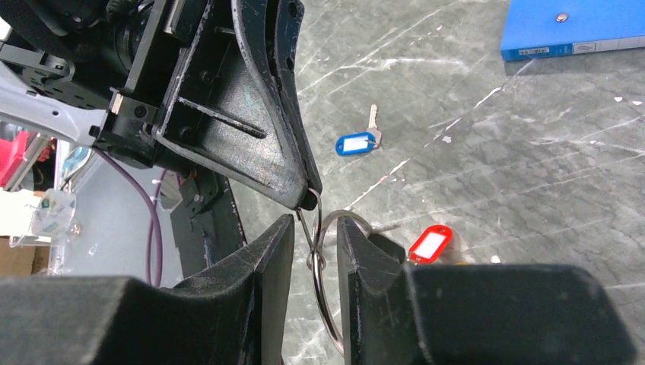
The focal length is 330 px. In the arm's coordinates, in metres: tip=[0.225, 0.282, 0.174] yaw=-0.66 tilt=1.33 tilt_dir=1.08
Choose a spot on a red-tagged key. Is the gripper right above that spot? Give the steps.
Red-tagged key: pixel (426, 250)
Going straight down, the gripper lands at: (433, 268)
Gap right in the picture: about 0.000 m
Gap up in the picture: about 0.011 m
Picture right, in the arm's axes = (cos(yaw), sin(yaw)) = (cos(-0.66), sin(-0.66)) = (0.790, -0.613)
Picture up, in the arm's axes = (-sin(yaw), cos(yaw)) = (0.613, 0.790)
Move = gap right * picture right + gap up * picture up = 0.000 * (0.790, -0.613) + 0.011 * (0.613, 0.790) = (0.007, 0.009) m
New position = tip + move = (0.225, 0.282) + (0.007, 0.009) = (0.232, 0.291) m
Length of the move = sqrt(0.007^2 + 0.009^2) = 0.011 m
Lined up (within 0.02 m)? 0.011 < 0.02, so yes
